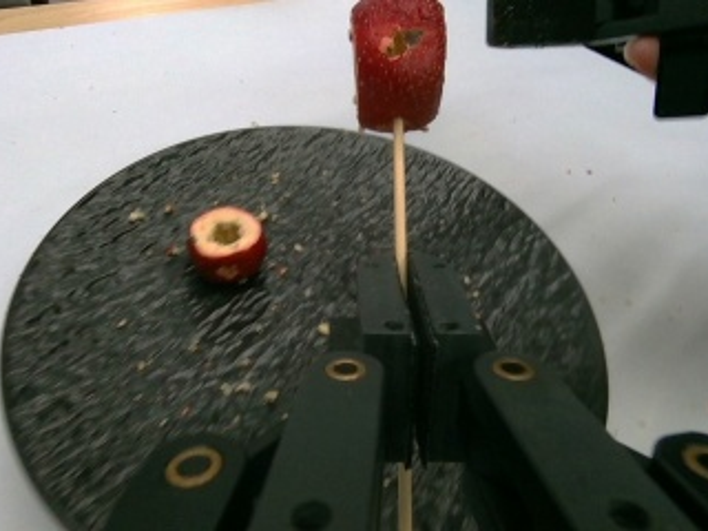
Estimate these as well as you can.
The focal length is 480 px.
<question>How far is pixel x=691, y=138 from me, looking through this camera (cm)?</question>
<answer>35.3</answer>
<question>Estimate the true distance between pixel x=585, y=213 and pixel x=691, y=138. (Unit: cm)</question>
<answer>15.8</answer>
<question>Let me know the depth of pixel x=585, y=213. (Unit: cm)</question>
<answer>27.2</answer>
